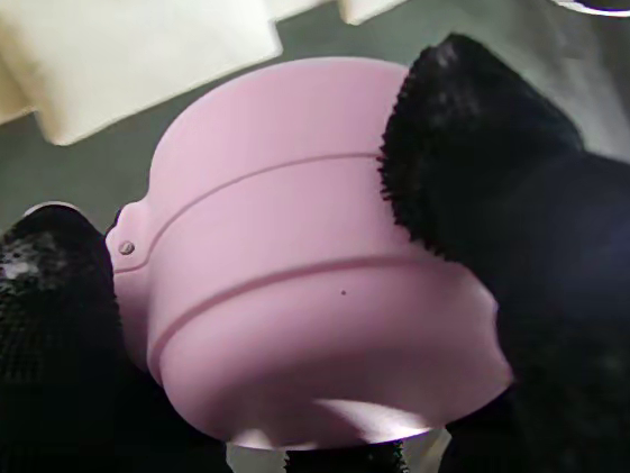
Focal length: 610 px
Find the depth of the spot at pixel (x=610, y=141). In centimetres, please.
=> 125.1
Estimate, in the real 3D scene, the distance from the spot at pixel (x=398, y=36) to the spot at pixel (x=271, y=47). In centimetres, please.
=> 23.1
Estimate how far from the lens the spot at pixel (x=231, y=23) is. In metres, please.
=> 0.717
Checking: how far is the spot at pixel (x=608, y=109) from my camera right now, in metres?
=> 1.245
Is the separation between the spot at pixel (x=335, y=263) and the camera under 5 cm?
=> no
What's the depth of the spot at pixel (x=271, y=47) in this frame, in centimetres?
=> 74.8
